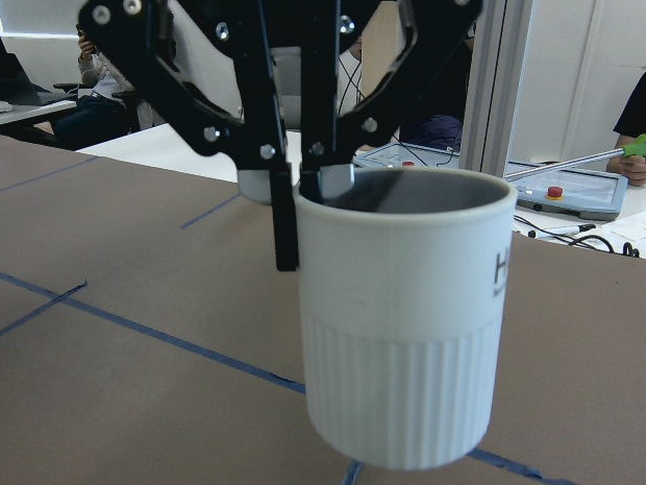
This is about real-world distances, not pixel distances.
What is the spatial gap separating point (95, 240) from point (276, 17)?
61.6cm

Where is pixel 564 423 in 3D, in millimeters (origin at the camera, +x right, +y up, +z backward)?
(199, -150, -397)

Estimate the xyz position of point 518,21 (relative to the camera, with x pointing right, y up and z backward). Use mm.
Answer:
(227, 256, -554)

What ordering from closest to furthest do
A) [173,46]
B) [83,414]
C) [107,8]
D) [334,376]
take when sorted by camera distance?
[107,8] → [173,46] → [334,376] → [83,414]

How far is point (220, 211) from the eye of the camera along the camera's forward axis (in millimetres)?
783

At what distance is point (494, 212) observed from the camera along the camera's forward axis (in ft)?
0.585

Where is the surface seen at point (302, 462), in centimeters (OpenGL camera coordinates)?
(-1.5, -16.7, -36.7)

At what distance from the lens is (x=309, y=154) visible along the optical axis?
194 mm

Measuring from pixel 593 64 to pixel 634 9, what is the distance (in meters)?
0.249

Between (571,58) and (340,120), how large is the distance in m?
2.400

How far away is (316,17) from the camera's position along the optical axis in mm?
168

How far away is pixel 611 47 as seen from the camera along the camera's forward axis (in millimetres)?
2088

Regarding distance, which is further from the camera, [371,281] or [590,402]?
[590,402]

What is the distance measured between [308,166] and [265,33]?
52 millimetres

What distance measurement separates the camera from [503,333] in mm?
502

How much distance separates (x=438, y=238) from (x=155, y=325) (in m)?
0.419

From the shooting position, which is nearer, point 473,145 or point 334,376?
point 334,376

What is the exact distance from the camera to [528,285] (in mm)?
581

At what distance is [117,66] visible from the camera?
17.3 centimetres

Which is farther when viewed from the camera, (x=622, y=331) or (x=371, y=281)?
(x=622, y=331)

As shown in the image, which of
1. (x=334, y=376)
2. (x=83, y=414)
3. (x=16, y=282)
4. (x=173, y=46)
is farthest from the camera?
(x=16, y=282)

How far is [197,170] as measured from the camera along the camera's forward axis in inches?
48.74

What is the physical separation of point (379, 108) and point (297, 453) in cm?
28.8
